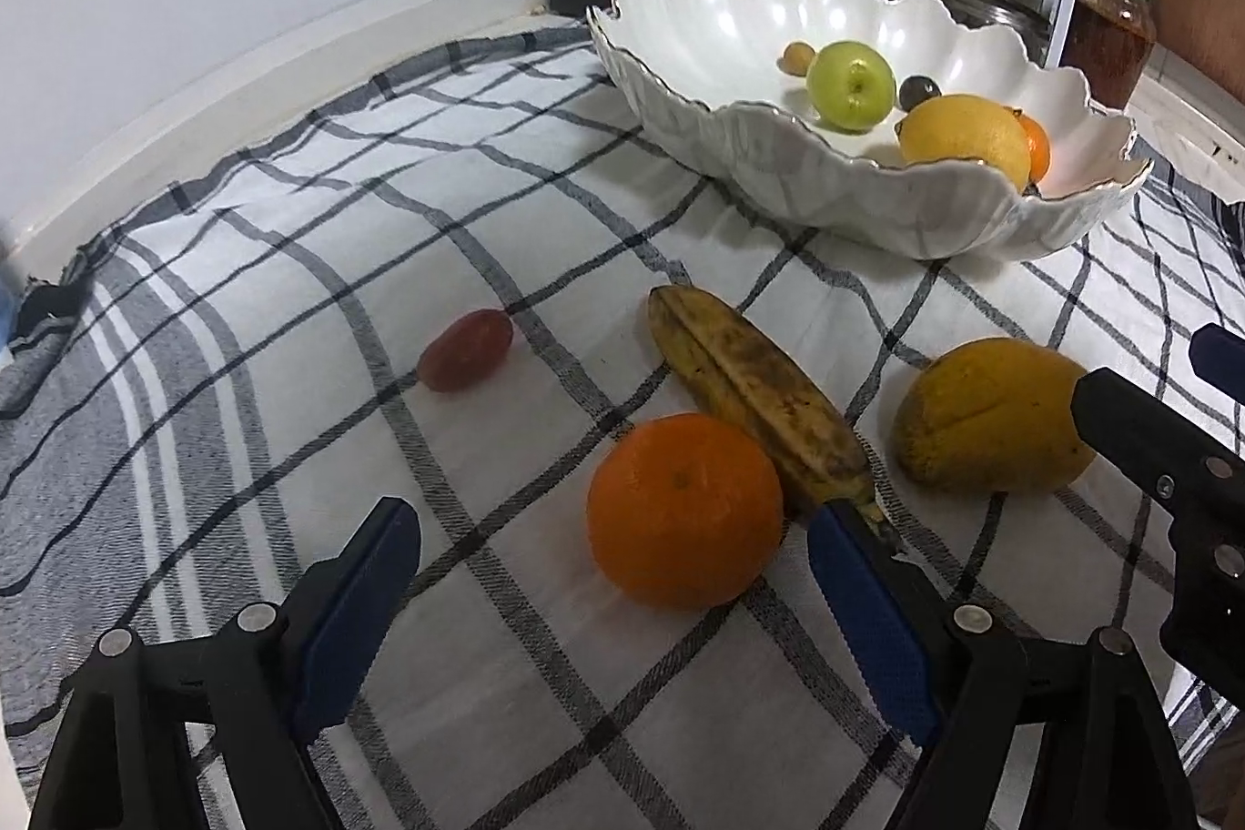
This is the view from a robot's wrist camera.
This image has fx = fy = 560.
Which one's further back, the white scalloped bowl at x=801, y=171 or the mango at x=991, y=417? the white scalloped bowl
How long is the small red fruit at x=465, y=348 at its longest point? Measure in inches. ~1.4 in
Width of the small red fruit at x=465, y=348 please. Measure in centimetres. ~2.1 cm
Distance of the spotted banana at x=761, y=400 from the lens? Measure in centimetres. ~13.9 cm
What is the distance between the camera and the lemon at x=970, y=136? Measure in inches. ~7.2 in
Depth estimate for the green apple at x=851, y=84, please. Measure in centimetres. ~23.7 cm
